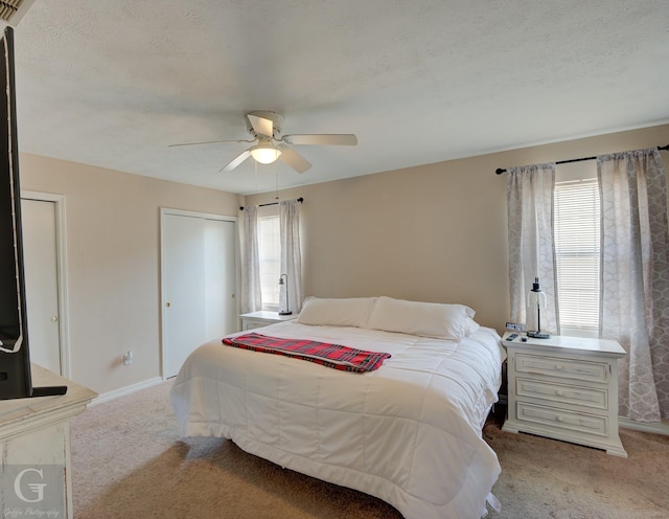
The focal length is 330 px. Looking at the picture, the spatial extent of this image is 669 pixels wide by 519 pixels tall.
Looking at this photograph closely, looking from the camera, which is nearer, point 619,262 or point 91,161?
point 619,262

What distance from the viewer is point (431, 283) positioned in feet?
12.0

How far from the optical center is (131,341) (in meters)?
3.78

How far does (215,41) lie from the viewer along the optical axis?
1581mm

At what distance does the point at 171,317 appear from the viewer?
4.21 m

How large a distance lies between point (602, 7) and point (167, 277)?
4.43 metres

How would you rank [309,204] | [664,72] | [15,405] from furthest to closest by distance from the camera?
[309,204] → [664,72] → [15,405]

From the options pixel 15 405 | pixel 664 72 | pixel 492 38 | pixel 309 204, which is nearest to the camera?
pixel 15 405

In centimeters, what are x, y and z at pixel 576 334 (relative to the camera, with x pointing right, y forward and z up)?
(215, 297, -66)

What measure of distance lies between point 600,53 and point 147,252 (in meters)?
4.34

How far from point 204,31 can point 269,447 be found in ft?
7.63

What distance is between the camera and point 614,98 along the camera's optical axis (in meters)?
2.27

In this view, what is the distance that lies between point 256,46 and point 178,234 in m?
3.21

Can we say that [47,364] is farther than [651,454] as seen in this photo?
Yes

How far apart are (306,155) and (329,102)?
1099 mm

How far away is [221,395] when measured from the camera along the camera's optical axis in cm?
240

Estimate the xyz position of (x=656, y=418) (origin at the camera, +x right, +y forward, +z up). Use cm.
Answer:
(248, 258, -122)

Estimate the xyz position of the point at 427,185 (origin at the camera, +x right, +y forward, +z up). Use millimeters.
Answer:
(1021, 3691, 813)

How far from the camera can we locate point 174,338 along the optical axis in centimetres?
423

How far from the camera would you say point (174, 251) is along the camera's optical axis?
167 inches

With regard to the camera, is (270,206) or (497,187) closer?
(497,187)

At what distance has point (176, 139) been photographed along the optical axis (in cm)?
280

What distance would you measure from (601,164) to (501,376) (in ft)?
6.59
